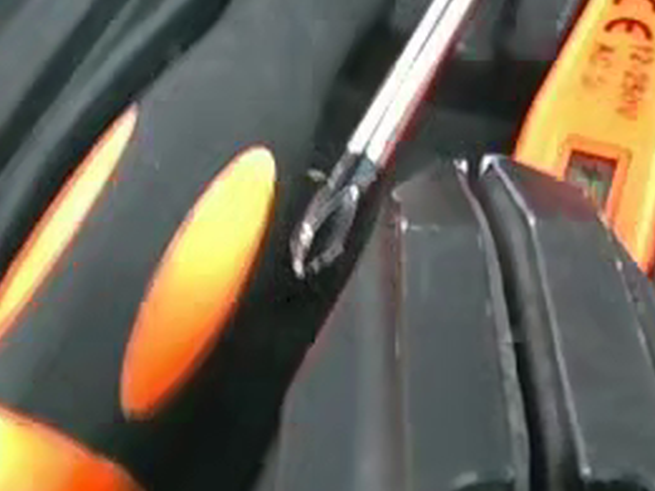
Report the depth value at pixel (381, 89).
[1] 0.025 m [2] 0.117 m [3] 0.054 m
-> 2
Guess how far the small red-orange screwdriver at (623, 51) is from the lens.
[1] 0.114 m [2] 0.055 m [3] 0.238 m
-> 1
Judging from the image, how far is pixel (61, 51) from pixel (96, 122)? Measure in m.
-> 0.009 m
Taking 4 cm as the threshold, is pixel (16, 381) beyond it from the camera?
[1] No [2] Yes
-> 2
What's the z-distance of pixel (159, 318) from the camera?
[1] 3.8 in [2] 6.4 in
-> 1
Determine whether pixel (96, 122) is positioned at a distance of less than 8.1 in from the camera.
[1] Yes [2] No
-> 1
